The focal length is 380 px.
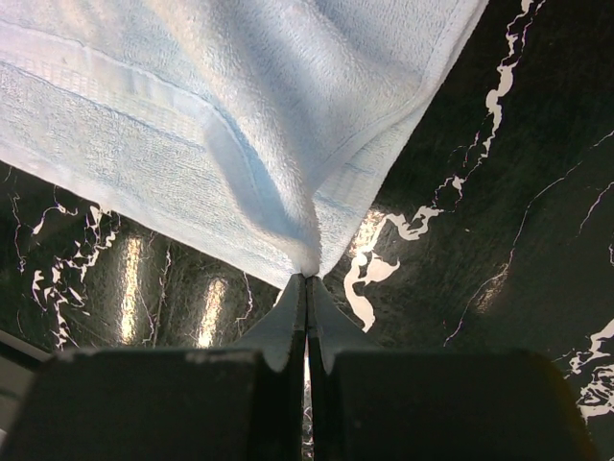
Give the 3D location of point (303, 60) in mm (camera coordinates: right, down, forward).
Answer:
(-3, -75, 160)

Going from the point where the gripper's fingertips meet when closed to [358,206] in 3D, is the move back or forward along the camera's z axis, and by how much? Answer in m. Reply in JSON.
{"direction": "forward", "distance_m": 0.039}

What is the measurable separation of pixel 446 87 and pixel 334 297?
4.80 inches

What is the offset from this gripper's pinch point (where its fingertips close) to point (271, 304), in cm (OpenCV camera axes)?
(-2.2, 2.4, 8.2)

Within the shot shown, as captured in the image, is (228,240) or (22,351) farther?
(22,351)

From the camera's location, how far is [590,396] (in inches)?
7.82

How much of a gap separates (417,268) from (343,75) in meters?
0.101

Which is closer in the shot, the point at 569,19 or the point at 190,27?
the point at 569,19

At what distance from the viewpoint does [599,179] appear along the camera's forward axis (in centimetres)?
15.5

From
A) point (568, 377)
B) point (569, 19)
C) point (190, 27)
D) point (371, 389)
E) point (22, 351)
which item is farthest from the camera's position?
point (22, 351)

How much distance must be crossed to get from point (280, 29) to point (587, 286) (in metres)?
0.182

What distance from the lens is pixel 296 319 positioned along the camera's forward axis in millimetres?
97

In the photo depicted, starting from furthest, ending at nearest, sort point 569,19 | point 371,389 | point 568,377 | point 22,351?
point 22,351, point 568,377, point 569,19, point 371,389

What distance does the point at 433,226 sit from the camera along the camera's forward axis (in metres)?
0.183

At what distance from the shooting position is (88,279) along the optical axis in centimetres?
26.6

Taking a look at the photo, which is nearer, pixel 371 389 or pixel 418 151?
pixel 371 389

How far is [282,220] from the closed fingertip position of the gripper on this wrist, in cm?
3.6

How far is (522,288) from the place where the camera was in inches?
7.24

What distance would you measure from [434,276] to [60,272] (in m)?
0.258

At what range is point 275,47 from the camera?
0.529 feet

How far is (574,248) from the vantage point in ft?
0.556

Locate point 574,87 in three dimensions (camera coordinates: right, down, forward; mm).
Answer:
(102, -57, 144)

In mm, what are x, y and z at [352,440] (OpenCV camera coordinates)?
(3, 17, 31)

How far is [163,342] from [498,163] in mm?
245

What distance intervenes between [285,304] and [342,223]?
91mm

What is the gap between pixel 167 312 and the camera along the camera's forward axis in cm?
25.9

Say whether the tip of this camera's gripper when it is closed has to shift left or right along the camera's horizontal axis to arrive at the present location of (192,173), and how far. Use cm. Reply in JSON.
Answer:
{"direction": "left", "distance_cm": 6.2}
